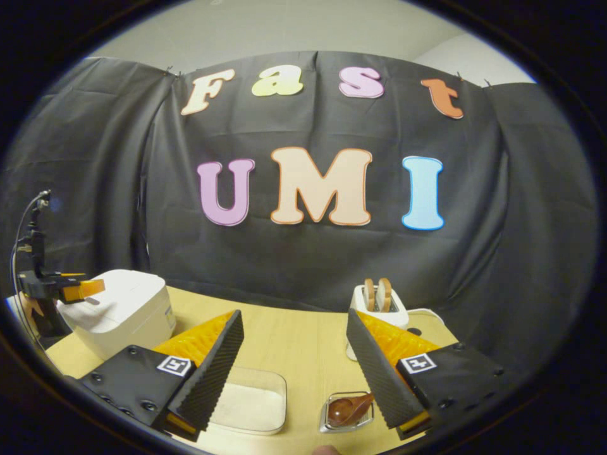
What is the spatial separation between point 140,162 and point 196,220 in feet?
1.463

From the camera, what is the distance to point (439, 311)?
677mm

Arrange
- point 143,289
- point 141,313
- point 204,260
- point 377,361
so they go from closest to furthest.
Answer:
point 377,361, point 141,313, point 143,289, point 204,260

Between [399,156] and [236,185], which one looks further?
[236,185]

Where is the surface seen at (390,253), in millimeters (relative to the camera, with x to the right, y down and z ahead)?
(337, 110, 731)

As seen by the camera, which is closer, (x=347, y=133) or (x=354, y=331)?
(x=354, y=331)

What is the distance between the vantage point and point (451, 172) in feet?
2.109

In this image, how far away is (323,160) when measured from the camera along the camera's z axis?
733mm

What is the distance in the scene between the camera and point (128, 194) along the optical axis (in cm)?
67.1

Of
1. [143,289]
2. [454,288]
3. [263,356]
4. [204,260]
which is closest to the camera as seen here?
[143,289]

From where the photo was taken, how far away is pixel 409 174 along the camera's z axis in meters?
0.686

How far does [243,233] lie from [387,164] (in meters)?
0.654

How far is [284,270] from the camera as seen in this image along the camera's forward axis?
2.663 ft

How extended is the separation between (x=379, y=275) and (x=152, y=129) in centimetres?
124.1

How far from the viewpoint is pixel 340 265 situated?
77.5 cm

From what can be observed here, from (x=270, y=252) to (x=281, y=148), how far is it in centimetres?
47.7

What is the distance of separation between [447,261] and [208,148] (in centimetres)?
116.3

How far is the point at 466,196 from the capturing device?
24.80 inches

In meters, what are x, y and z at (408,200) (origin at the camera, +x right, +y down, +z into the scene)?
(0.400, -0.118, 0.698)

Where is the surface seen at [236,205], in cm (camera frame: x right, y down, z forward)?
(-27.3, -10.3, 79.9)

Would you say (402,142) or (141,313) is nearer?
(141,313)

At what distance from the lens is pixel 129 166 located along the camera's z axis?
0.640m

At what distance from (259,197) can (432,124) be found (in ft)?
2.762
